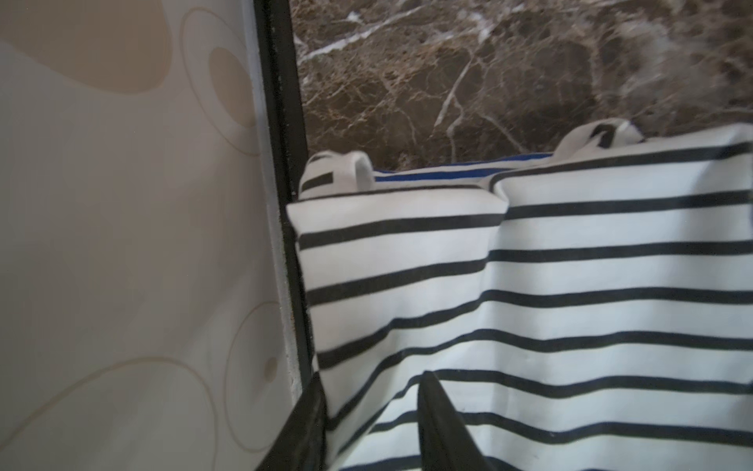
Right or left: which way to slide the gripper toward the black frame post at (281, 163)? left
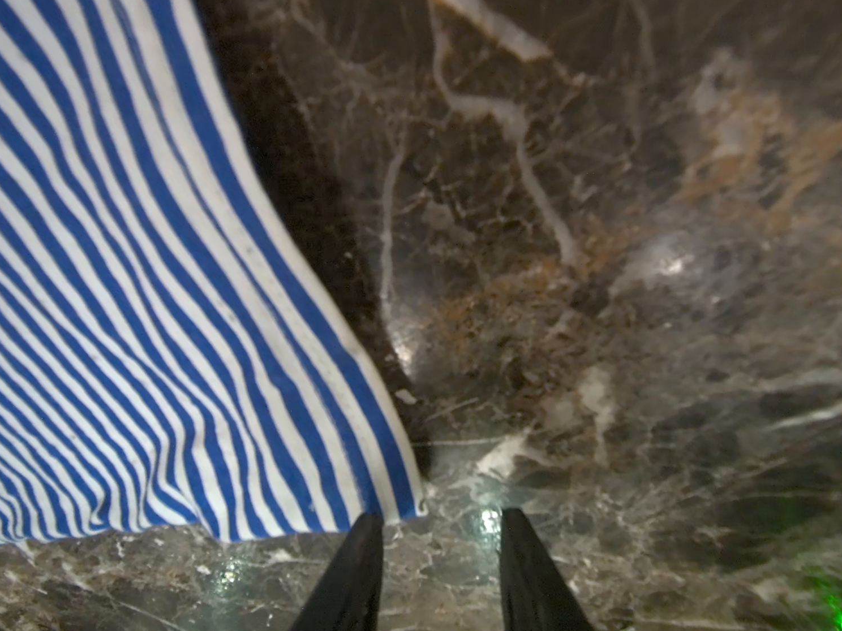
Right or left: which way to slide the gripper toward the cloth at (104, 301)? left
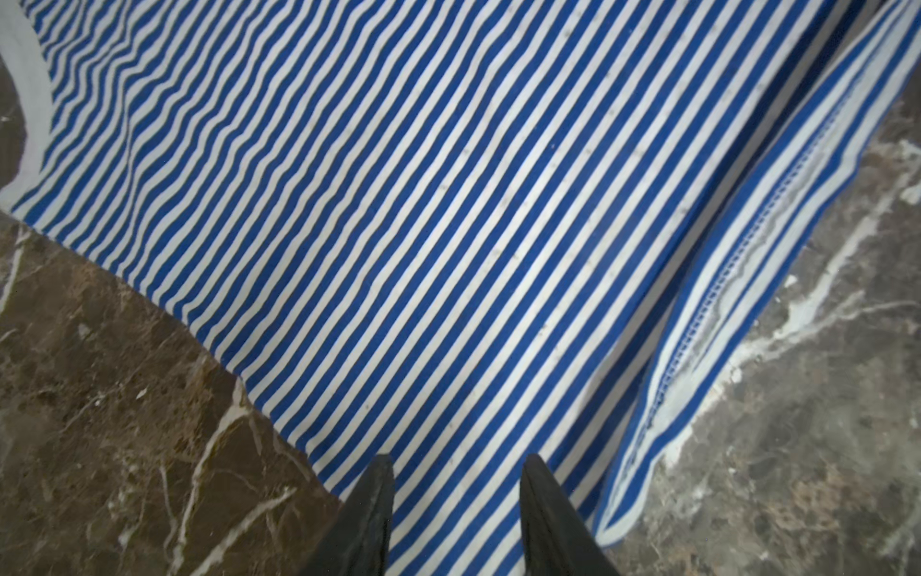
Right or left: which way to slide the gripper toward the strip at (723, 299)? right
